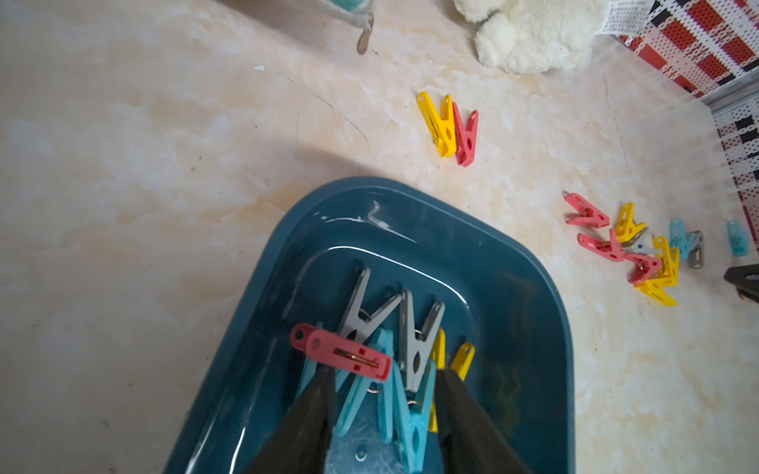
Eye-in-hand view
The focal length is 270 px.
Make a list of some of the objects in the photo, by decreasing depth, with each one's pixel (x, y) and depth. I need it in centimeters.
- gray clothespin: [695, 261]; 35.2 cm
- light blue clothespin: [678, 239]; 34.2 cm
- yellow clothespin: [670, 257]; 31.7 cm
- gray clothespin: [639, 247]; 30.1 cm
- yellow clothespin: [626, 230]; 29.6 cm
- white plush toy: [516, 36]; 26.3 cm
- yellow clothespin: [441, 126]; 22.2 cm
- dark blue plastic bin: [498, 298]; 17.7 cm
- yellow clothespin: [461, 363]; 17.6 cm
- gray clothespin: [415, 350]; 16.3 cm
- light blue clothespin: [382, 341]; 15.7 cm
- gray clothespin: [355, 328]; 15.3 cm
- light blue clothespin: [412, 424]; 15.2 cm
- light blue clothespin: [308, 370]; 14.1 cm

